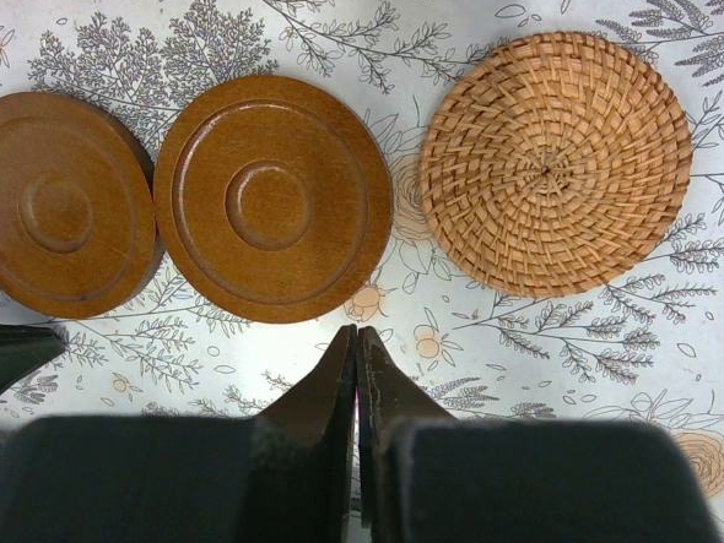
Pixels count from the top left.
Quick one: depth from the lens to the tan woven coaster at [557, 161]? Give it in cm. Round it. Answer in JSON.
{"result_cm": 19}
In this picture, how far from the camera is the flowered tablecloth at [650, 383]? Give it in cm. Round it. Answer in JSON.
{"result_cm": 22}
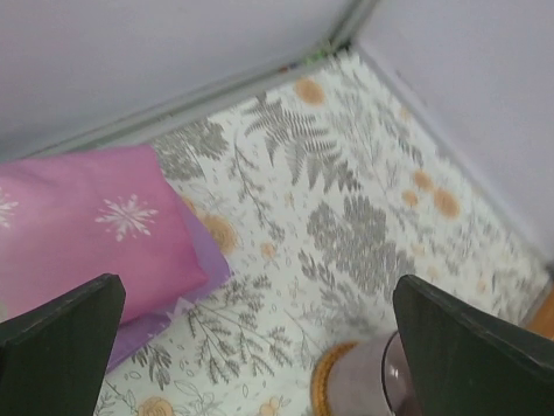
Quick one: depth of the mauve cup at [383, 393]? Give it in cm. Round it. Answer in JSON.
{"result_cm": 30}
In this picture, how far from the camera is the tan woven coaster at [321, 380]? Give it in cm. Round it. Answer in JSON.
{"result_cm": 38}
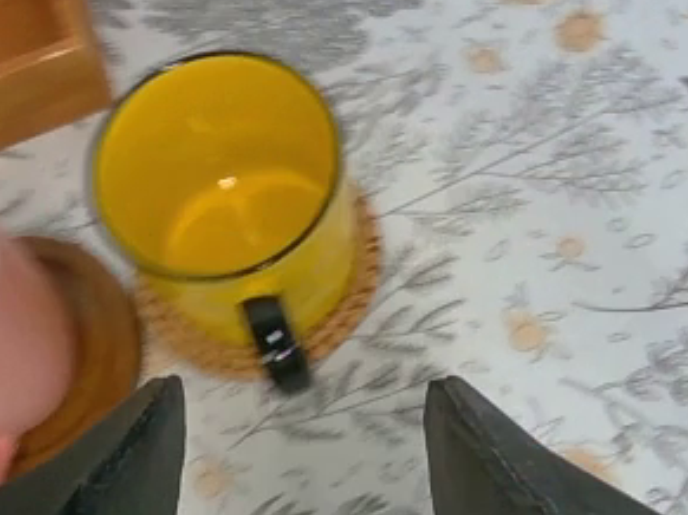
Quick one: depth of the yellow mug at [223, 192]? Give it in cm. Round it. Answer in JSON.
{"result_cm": 39}
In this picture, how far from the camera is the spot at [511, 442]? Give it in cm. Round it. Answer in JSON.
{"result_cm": 11}
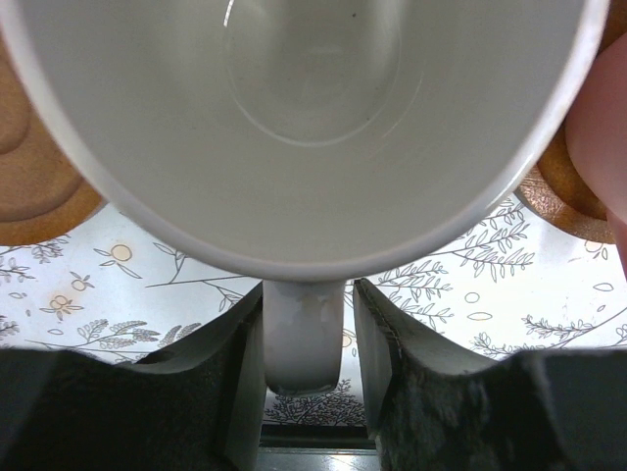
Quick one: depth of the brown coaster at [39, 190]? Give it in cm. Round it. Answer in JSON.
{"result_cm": 14}
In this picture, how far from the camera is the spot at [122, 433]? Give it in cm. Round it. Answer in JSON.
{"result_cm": 4}
